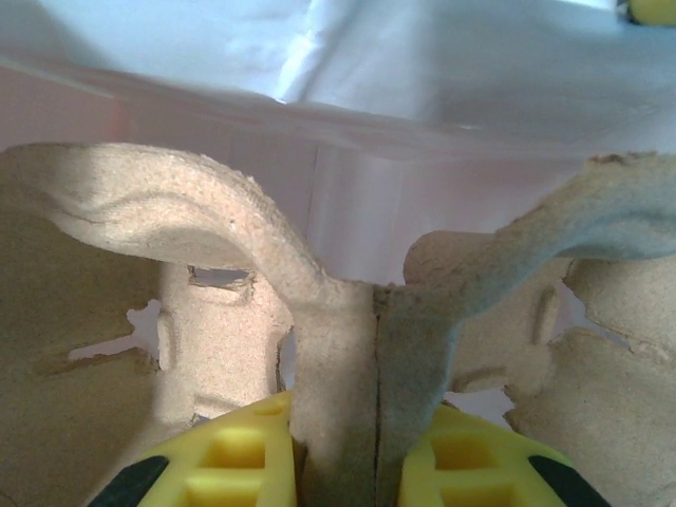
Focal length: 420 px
Looking through the camera, the brown moulded-pulp carrier at 349,317 is about 6.2 centimeters away.
Looking through the camera, the point at 623,464 is about 11.6 centimeters away.
Looking through the camera, the point at 406,360 is about 6.3 centimeters away.
Looking through the camera, the pulp carrier at 211,212 is about 6.2 centimeters away.
Looking through the camera, the point at 371,316 is about 6.1 centimeters away.
Looking through the camera, the point at 446,300 is about 6.1 centimeters away.
